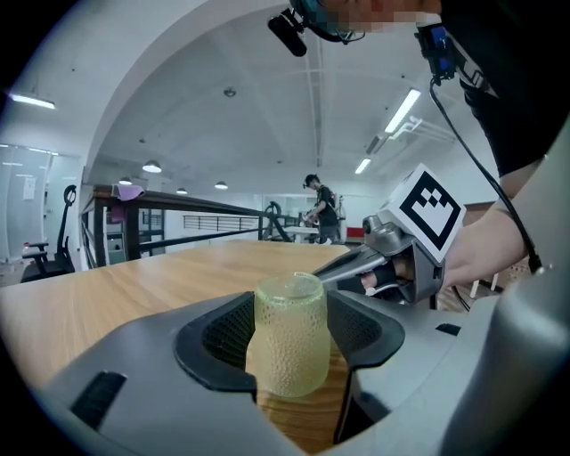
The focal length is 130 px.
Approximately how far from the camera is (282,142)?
12.201 feet

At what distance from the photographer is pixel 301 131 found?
3.194m

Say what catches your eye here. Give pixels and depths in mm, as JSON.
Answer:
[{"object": "cup", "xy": [289, 334], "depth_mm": 81}]

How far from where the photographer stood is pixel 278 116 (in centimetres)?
265.9

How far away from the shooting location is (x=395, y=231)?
0.104 meters

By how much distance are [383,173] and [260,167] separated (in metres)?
5.113

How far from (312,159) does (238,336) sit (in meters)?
5.461

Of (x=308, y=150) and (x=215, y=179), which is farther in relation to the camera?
(x=215, y=179)

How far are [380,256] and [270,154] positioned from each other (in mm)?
5116

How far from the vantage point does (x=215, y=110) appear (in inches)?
88.88

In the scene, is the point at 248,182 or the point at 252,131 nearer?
the point at 252,131

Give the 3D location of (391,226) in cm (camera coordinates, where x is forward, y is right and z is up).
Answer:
(11.3, 10.2, 0.0)

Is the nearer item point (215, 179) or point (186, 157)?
point (186, 157)

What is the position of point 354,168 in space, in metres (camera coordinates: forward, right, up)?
(4.992, 2.794, 2.415)

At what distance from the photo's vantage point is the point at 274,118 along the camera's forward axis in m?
2.754

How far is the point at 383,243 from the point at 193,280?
375 mm

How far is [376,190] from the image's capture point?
16.440 feet

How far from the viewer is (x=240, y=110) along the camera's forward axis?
2388 mm
